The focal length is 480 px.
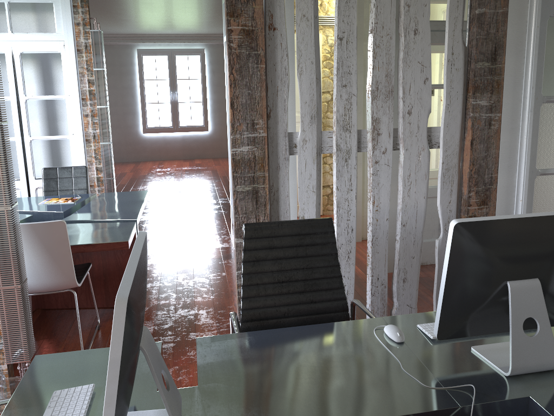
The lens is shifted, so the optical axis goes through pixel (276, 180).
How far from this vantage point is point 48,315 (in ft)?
11.7

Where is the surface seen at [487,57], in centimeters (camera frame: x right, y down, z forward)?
(110, -65, 251)

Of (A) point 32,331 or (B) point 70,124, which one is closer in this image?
(A) point 32,331

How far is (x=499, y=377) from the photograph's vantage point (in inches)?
57.2

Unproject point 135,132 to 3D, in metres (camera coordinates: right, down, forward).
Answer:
(-3.44, -1.17, 11.66)

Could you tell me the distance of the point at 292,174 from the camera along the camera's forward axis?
9.01 feet

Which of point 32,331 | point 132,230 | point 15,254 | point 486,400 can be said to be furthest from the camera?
point 132,230

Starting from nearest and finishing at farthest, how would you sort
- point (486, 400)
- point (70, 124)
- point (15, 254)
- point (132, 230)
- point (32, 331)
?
point (486, 400), point (15, 254), point (32, 331), point (132, 230), point (70, 124)

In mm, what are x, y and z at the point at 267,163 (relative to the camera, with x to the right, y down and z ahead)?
(-47, -86, 2391)

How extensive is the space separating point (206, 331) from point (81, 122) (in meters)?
3.05

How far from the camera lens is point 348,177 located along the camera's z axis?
253 centimetres

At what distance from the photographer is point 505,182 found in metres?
2.66

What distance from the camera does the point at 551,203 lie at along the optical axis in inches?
110

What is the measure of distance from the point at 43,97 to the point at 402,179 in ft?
13.6

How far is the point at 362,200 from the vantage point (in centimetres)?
512

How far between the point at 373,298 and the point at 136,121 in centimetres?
1000

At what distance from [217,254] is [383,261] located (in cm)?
252

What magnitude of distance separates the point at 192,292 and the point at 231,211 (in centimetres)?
207

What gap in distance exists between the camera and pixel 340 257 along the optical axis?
8.53ft

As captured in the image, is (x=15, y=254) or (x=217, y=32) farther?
(x=217, y=32)

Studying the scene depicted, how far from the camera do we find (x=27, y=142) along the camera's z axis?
17.0 feet

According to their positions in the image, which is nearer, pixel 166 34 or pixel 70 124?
pixel 70 124

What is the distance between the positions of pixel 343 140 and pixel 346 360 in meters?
1.23
